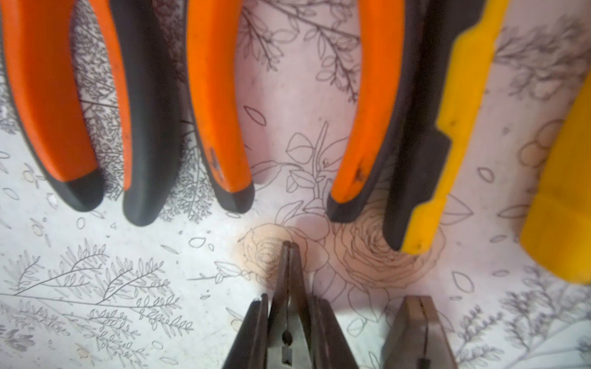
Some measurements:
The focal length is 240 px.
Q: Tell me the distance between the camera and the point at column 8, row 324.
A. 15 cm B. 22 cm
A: A. 15 cm
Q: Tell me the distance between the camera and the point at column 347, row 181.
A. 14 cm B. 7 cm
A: B. 7 cm
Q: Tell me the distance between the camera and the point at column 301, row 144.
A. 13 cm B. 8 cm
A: B. 8 cm
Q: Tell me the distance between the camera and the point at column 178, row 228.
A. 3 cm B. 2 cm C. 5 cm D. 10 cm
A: D. 10 cm
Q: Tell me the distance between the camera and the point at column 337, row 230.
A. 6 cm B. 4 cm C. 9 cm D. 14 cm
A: C. 9 cm
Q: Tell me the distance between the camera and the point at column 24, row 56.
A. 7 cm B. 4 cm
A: A. 7 cm
